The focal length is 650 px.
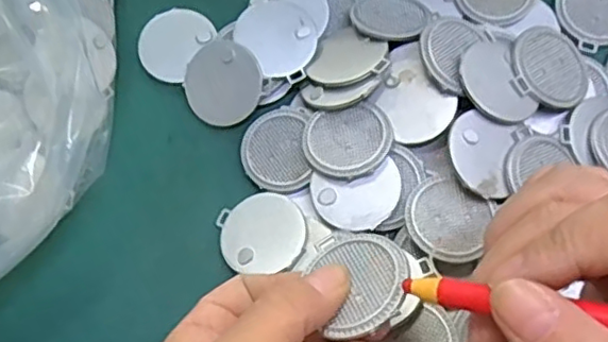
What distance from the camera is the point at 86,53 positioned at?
31.4 centimetres

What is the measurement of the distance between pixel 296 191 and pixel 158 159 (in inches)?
2.83

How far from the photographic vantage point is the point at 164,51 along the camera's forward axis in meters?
0.34

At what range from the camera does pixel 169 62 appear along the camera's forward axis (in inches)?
13.15

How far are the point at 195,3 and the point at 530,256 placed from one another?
23.3cm

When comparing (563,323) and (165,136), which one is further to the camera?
(165,136)

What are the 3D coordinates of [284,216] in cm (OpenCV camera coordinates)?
(-0.9, 2.1, 30.4)

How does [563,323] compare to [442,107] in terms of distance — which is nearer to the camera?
[563,323]

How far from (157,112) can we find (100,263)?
81 millimetres

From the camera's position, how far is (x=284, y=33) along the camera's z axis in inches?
12.85

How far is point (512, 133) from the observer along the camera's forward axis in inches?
12.00

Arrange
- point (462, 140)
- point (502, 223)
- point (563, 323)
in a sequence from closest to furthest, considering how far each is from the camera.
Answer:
point (563, 323), point (502, 223), point (462, 140)

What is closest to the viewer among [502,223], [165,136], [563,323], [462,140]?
[563,323]

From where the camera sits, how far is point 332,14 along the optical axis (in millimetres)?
341

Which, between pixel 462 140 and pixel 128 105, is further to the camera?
pixel 128 105

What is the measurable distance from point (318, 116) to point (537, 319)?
16.2 cm

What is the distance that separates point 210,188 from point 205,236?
24 millimetres

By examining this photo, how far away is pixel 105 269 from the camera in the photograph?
1.003 ft

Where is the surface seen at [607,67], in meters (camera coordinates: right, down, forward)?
(0.150, -0.051, 0.339)

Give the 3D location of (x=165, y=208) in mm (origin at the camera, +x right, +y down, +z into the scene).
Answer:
(-68, 18, 315)

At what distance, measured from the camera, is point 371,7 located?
336mm

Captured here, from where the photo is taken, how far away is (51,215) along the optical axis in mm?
296

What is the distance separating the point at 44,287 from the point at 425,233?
179 millimetres
